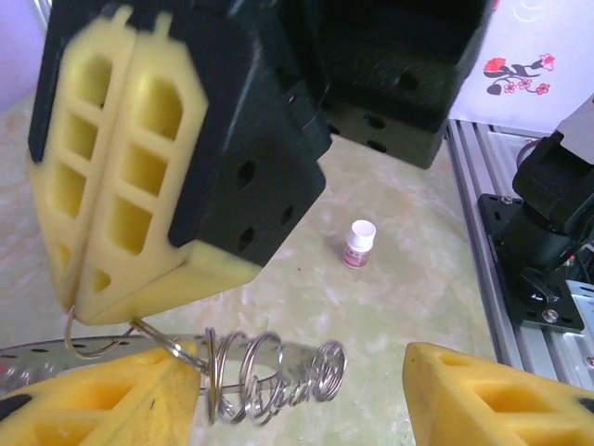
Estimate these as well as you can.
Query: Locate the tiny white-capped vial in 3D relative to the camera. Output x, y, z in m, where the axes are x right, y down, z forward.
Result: [0.064, 0.017, 0.373]
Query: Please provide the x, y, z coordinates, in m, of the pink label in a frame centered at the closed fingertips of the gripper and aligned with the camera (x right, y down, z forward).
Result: [0.060, 0.010, 0.298]
